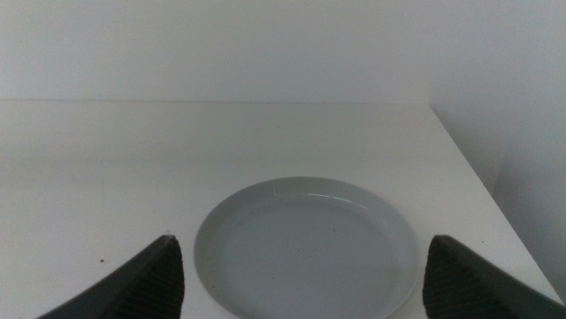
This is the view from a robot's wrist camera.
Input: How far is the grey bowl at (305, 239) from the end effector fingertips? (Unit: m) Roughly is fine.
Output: 0.25 meters
